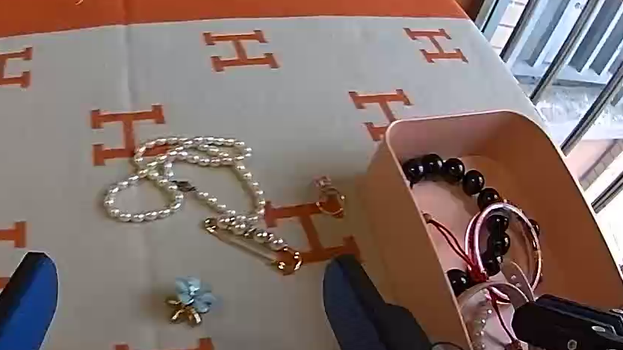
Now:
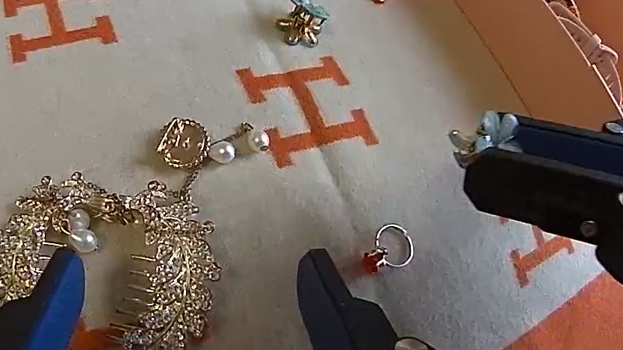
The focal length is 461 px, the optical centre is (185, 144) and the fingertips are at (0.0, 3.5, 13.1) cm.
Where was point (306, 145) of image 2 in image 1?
out of view
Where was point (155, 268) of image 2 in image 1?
out of view
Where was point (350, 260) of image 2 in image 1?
out of view
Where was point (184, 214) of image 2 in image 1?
out of view
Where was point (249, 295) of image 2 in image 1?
out of view
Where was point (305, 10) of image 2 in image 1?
[190, 295]
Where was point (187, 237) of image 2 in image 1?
out of view
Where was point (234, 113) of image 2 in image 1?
out of view
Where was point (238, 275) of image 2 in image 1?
out of view
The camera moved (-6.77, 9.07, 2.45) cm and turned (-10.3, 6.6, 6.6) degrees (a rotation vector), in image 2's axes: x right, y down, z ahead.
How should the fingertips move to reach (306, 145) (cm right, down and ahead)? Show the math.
Match in image 1: out of view, so can't triangulate
Depth by eye ≈ 16.9 cm
Right of the camera ≈ 4.6 cm
Down from the camera ≈ 0.0 cm
Offset = (right, down, depth) − fingertips = (4.6, 0.0, 16.9) − (0.0, 3.5, 13.1) = (4.6, -3.5, 3.8) cm
Between the fingers? no
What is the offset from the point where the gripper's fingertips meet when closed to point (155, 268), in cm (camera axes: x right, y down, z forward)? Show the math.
Match in image 1: out of view, so can't triangulate
Depth by eye ≈ 13.2 cm
Right of the camera ≈ -0.9 cm
Down from the camera ≈ 3.7 cm
Offset = (right, down, depth) − fingertips = (-0.9, 3.7, 13.2) − (0.0, 3.5, 13.1) = (-0.9, 0.2, 0.1) cm
Between the fingers? yes
